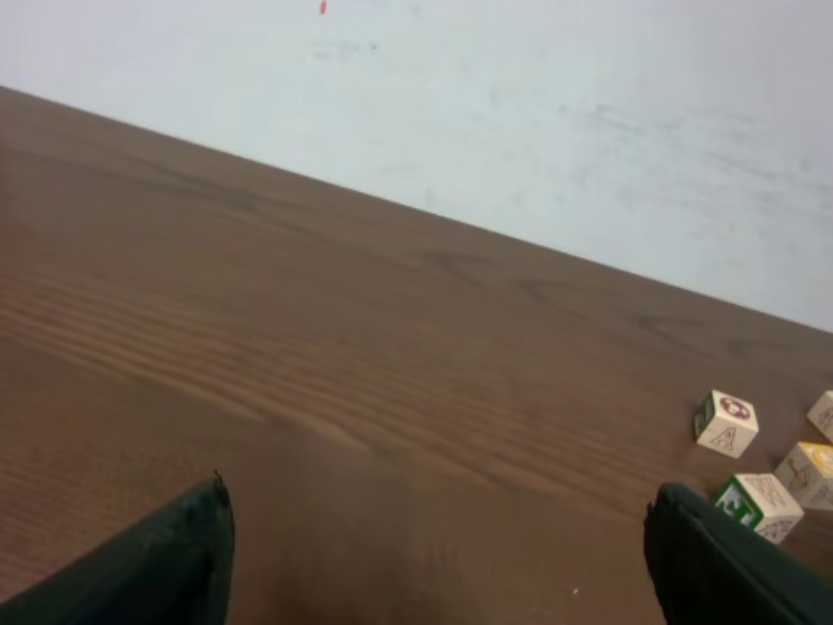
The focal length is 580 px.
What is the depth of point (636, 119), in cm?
53.7
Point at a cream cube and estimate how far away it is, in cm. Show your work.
Pixel: (726, 428)
Endpoints: (716, 448), (735, 399)
Apparent span = sqrt((735 - 716)^2 + (448 - 399)^2) = 53 px
True span ≈ 3.6 cm
Distance = focal length * true span / apparent span = 580 * 3.6 / 53 = 39.4 cm
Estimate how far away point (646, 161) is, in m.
0.554
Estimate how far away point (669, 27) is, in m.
0.497
